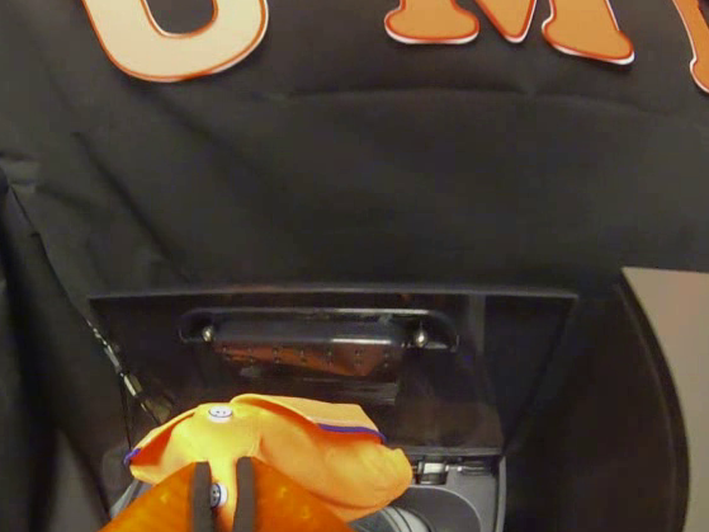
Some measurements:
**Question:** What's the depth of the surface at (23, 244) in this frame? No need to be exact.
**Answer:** 59 cm

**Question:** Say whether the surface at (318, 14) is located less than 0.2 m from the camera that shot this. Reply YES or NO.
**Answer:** NO

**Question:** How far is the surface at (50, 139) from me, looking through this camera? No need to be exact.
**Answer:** 57 cm

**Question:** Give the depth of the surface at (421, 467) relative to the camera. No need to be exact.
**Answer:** 36 cm

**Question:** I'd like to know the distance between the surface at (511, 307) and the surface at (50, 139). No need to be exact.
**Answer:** 76 cm

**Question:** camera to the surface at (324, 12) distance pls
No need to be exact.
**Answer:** 45 cm

